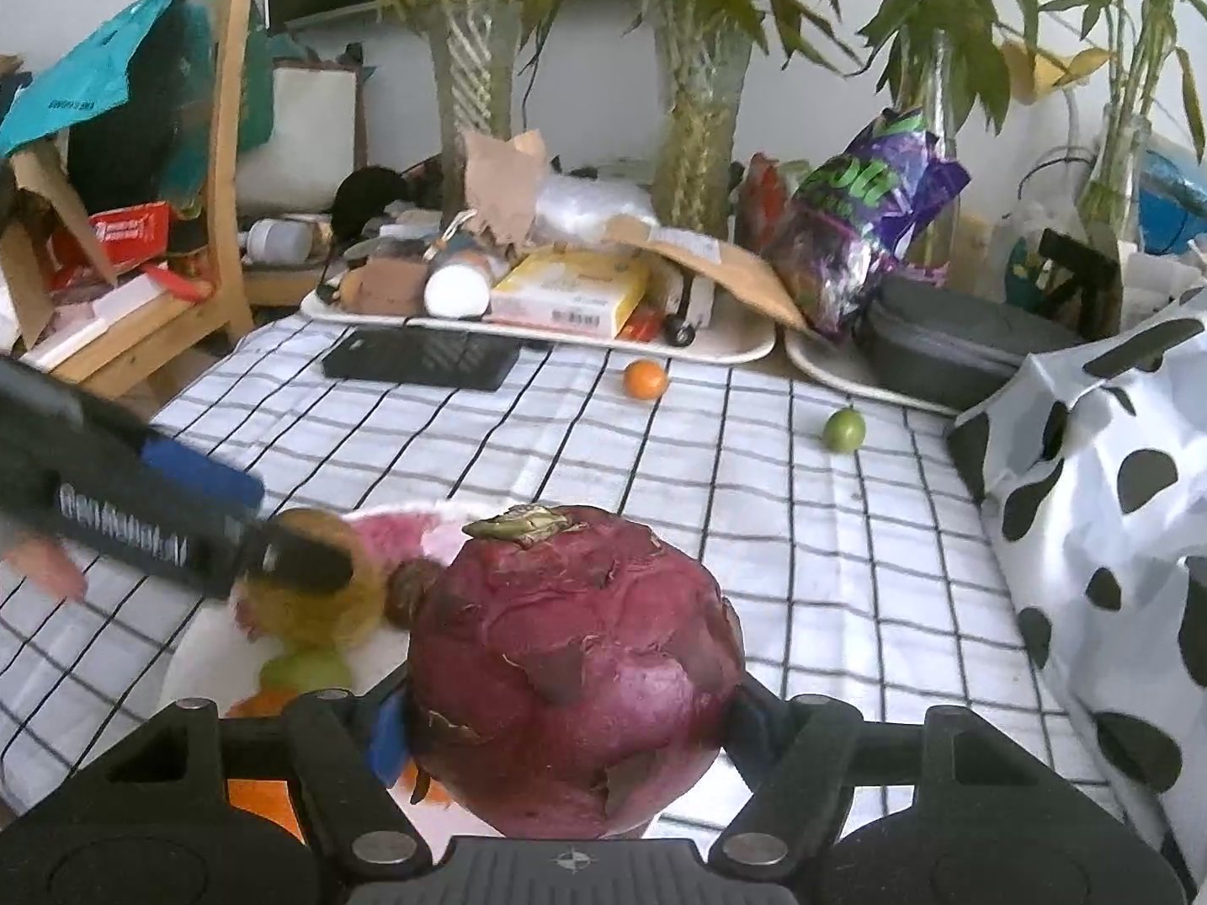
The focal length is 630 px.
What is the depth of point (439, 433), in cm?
39.3
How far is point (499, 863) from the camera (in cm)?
5.5
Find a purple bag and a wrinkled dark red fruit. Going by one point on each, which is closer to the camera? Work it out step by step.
Purple bag: pixel (858, 212), depth ≈ 41.9 cm
Wrinkled dark red fruit: pixel (577, 657), depth ≈ 9.7 cm
Compare the depths: 9.7 < 41.9
Closer to the camera: wrinkled dark red fruit
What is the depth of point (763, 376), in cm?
44.9
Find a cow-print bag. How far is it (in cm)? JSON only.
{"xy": [1106, 466], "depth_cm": 26.4}
